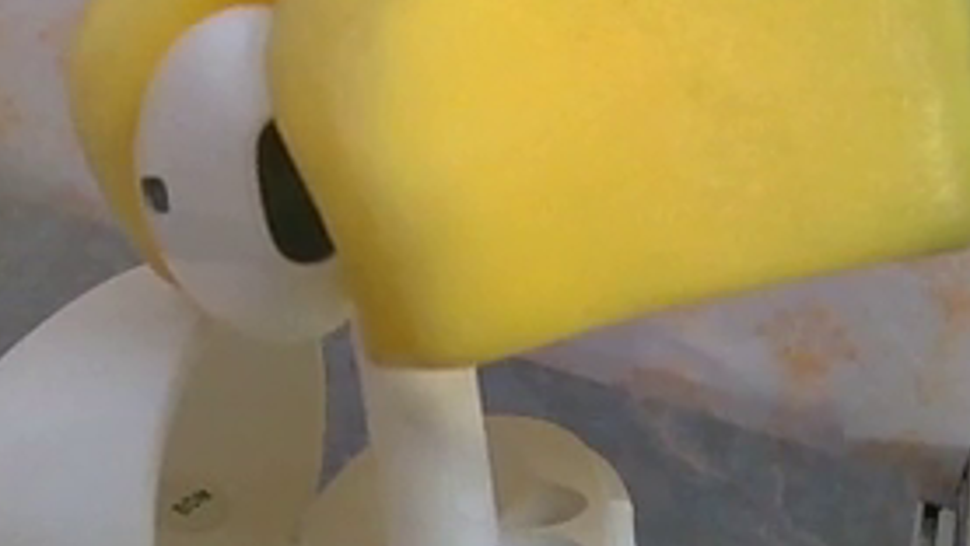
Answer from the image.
Operator: Would the white earbud near 232,222 appear on the right or left if this photo were shown mirrored?
Robot: right
Operator: In OpenGL-style texture coordinates with v = 0 at the bottom of the image, which has the smaller v, the white earbud near 232,222 or the lid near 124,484?
Robot: the lid
